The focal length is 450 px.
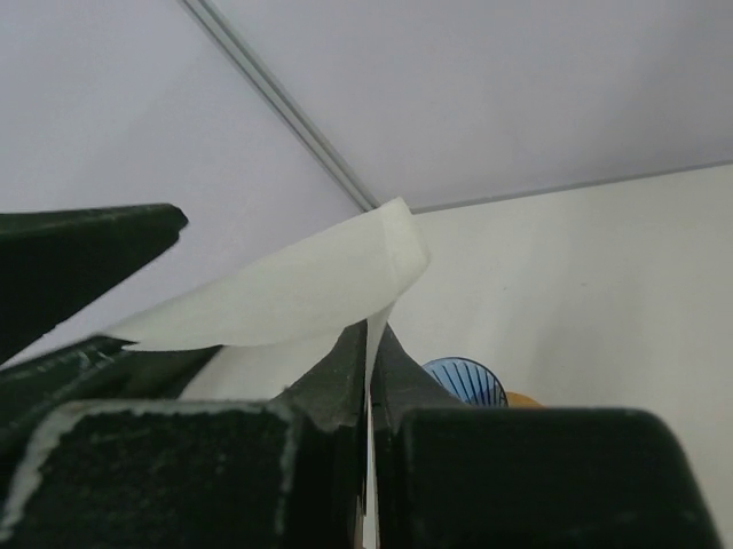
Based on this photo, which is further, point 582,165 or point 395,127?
point 395,127

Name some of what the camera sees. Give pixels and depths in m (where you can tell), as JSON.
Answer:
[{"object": "white coffee filter", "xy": [286, 292]}, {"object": "blue ribbed dripper", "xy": [463, 384], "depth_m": 0.333}]

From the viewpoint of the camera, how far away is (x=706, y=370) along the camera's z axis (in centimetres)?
41.6

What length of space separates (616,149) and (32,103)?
0.76 meters

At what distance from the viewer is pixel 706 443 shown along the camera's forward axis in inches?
15.06

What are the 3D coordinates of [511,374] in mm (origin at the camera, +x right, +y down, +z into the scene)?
(168, 117, 538)

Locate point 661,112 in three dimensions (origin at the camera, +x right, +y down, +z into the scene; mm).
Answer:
(348, -198, 531)

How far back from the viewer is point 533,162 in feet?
2.22

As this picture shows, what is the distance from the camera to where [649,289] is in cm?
49.7

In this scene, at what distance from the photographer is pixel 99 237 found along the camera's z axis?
4.68 inches

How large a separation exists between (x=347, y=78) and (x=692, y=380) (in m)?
0.60

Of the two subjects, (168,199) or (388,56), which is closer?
(388,56)

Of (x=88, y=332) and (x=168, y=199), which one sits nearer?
(x=88, y=332)

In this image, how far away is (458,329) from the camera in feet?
2.07

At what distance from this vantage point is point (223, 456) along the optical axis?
0.103ft

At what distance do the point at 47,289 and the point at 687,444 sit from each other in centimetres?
47.7

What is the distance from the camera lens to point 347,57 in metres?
0.67

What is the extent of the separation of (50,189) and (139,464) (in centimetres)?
69.0
